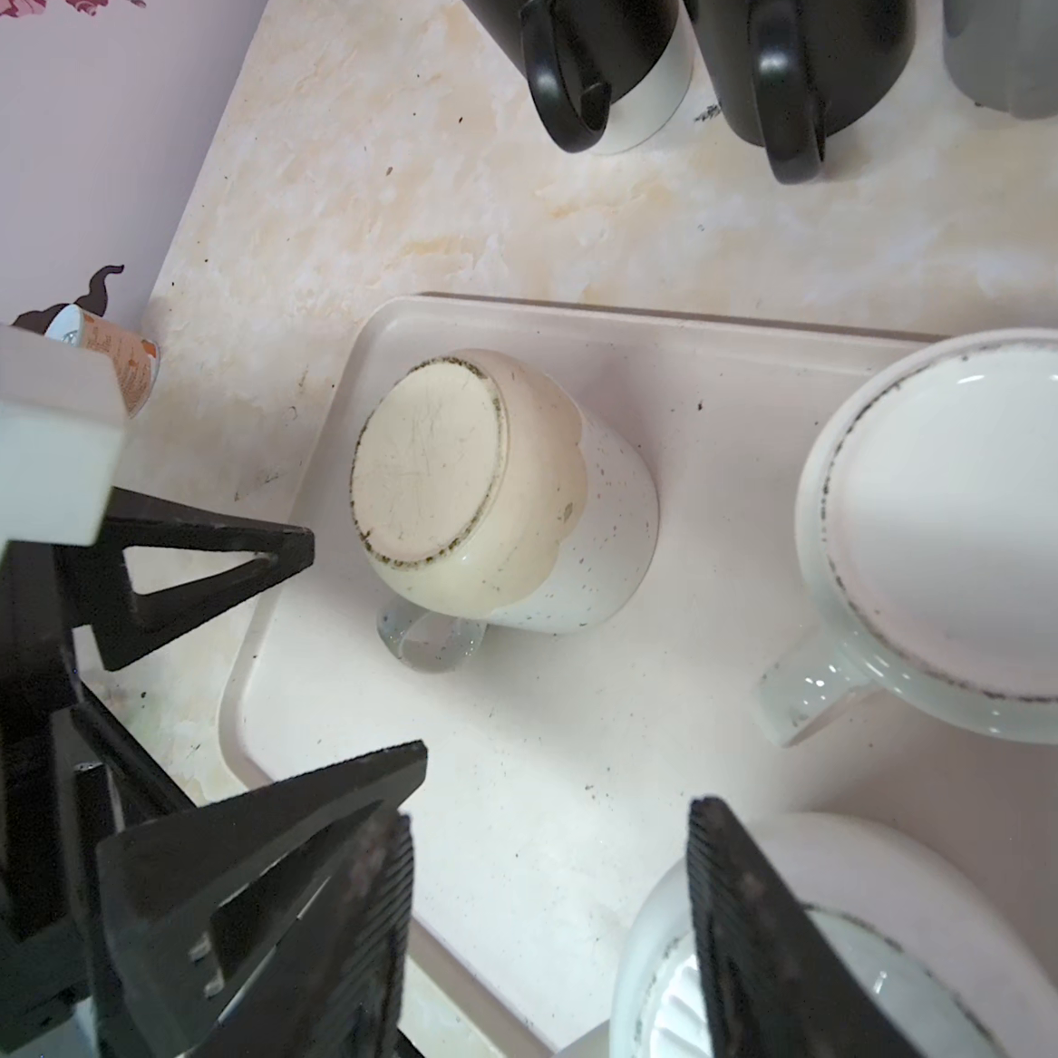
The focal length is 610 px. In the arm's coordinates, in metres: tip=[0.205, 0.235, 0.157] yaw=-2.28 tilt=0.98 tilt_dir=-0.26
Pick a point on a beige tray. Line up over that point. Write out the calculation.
Beige tray: pixel (580, 731)
Spot straight below the gripper: (763, 785)
Offset right in the picture ≈ -0.069 m
Offset up in the picture ≈ 0.017 m
Picture right, in the arm's axes = (cos(yaw), sin(yaw)) = (cos(-2.28), sin(-2.28)) = (-0.651, -0.759)
Picture up, in the arm's axes = (-sin(yaw), cos(yaw)) = (0.759, -0.651)
Move = offset right × picture right + offset up × picture up = -0.069 × (-0.651, -0.759) + 0.017 × (0.759, -0.651) = (0.058, 0.041) m
New position = tip + move = (0.205, 0.235) + (0.058, 0.041) = (0.263, 0.276) m
Length of the move = √(0.058² + 0.041²) = 0.071 m
Lined up already (within 0.02 m)? 0.071 ≥ 0.02, so no
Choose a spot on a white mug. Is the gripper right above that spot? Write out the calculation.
White mug: pixel (1045, 516)
Spot straight below the gripper: (763, 785)
Offset right in the picture ≈ 0.082 m
Offset up in the picture ≈ 0.052 m
Picture right, in the arm's axes = (cos(yaw), sin(yaw)) = (cos(-2.28), sin(-2.28)) = (-0.651, -0.759)
Picture up, in the arm's axes = (-sin(yaw), cos(yaw)) = (0.759, -0.651)
Move = offset right × picture right + offset up × picture up = 0.082 × (-0.651, -0.759) + 0.052 × (0.759, -0.651) = (-0.014, -0.096) m
New position = tip + move = (0.205, 0.235) + (-0.014, -0.096) = (0.191, 0.139) m
Length of the move = √((-0.014)² + (-0.096)²) = 0.097 m
Lined up (within 0.02 m)? 0.097 ≥ 0.02, so no
